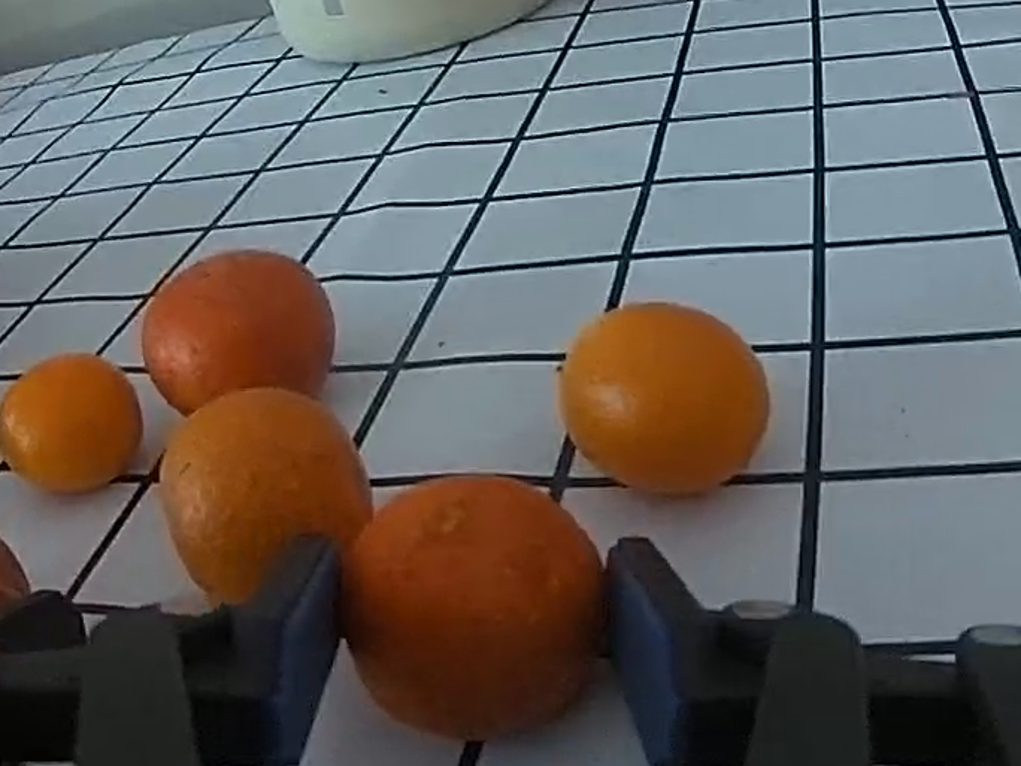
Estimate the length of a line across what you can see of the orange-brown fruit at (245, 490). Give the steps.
Physical span ~ 3.5 cm
Endpoints: (168, 531), (349, 436)
Span in the image = sqrt((349 - 168)**2 + (531 - 436)**2) = 204 px
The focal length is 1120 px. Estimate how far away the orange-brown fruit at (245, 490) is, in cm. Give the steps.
Depth = focal length * physical span / span in the image = 1120 * 3.5 / 204 = 19.2 cm
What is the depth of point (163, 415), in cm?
25.8
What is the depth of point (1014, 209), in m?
0.243
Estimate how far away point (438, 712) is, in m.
0.129
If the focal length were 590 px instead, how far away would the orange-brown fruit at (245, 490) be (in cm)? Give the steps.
Depth = focal length * physical span / span in the image = 590 * 3.5 / 204 = 10.1 cm
